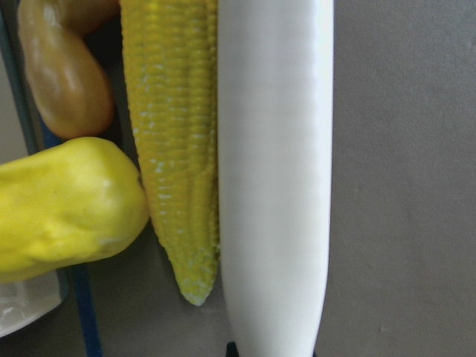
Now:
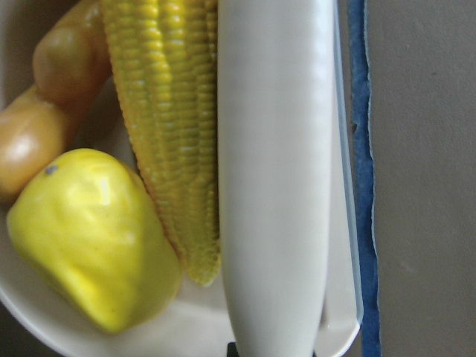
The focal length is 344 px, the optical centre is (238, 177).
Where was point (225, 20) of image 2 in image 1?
moved
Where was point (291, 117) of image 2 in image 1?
moved
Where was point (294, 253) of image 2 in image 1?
moved
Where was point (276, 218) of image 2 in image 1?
moved
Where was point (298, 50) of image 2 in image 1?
moved
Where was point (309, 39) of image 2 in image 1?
moved
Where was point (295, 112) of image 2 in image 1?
moved
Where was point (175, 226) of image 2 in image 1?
moved
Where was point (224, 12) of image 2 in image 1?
moved
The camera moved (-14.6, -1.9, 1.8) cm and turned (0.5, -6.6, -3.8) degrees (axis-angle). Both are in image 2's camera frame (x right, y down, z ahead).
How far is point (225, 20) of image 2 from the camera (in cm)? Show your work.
Same point in image 1: it moved, so can't triangulate
Depth by eye ≈ 10.6 cm
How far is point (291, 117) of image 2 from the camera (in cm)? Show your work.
Same point in image 1: it moved, so can't triangulate
Depth by eye ≈ 10.1 cm
